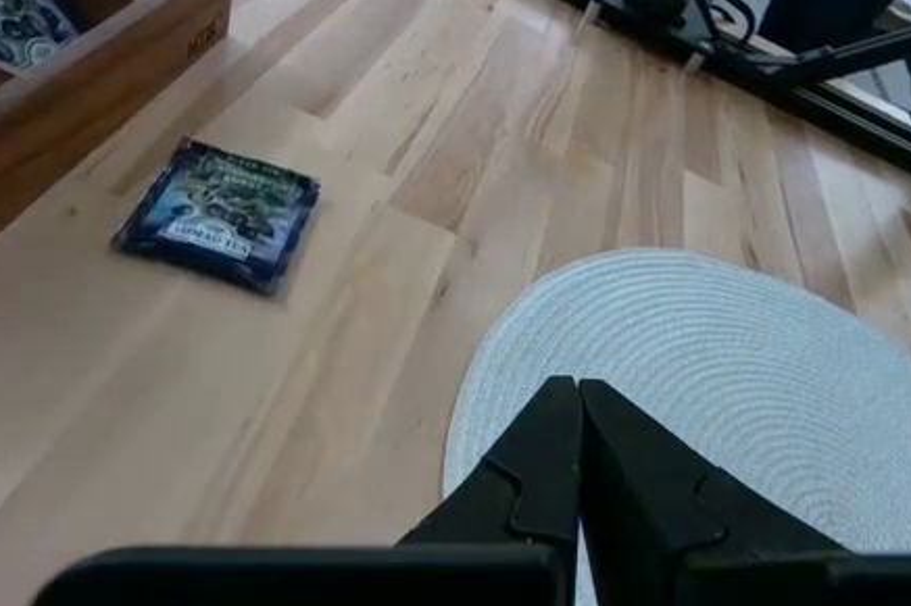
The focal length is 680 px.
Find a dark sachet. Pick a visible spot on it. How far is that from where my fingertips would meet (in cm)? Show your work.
Where the fingertips would meet: at (589, 415), depth: about 11.0 cm
Dark sachet: at (217, 219), depth: about 28.5 cm
Forward = object depth - fingertip depth = 28.5 - 11.0 = 17.5 cm
Right of the fingertips: about -14.1 cm
Down from the fingertips: about -5.2 cm
Straight-line distance = sqrt(forward^2 + right^2 + down^2) = sqrt(17.5^2 + (-14.1)^2 + (-5.2)^2) = 23.1 cm
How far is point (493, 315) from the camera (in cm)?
31.7
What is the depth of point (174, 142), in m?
0.312
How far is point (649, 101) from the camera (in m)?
0.548
